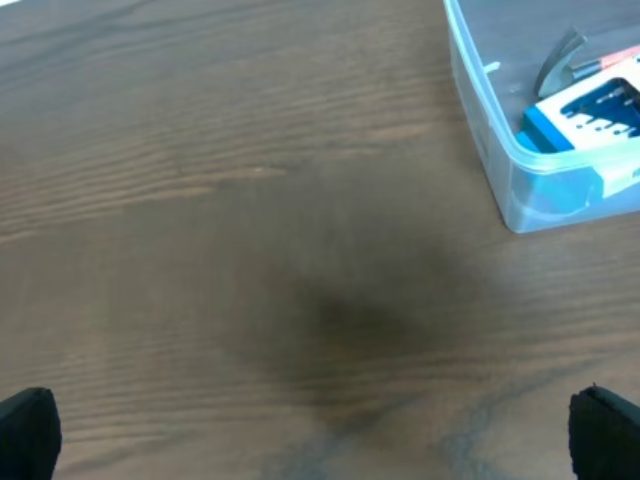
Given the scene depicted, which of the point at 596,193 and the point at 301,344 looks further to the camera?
the point at 301,344

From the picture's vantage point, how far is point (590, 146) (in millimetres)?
299

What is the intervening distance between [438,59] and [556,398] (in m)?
0.275

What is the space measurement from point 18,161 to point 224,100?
20.4cm

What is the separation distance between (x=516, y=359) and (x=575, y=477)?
213 millimetres

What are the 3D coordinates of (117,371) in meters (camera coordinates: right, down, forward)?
(-0.139, 0.090, 0.339)

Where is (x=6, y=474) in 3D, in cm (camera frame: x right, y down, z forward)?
(-4.9, 3.7, 7.8)

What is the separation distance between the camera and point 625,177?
9.81 inches

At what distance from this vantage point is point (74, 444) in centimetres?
32.2

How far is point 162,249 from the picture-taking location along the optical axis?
1.241ft

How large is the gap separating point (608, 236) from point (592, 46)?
0.166 metres

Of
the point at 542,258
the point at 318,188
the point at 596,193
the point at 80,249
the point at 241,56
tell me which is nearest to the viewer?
the point at 596,193

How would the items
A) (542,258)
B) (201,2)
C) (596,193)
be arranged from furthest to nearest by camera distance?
(201,2)
(542,258)
(596,193)

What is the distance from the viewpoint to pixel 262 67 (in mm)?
445

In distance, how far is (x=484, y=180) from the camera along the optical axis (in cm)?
34.3

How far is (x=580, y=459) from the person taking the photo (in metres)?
0.087

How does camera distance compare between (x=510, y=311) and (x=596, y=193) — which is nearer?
(x=596, y=193)

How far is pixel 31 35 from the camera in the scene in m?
0.553

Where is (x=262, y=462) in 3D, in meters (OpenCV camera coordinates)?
(-0.034, 0.131, 0.291)

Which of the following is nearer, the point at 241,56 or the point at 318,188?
the point at 318,188

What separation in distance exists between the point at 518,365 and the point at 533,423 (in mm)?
32

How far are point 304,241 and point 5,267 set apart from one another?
253mm

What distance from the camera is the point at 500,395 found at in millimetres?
278
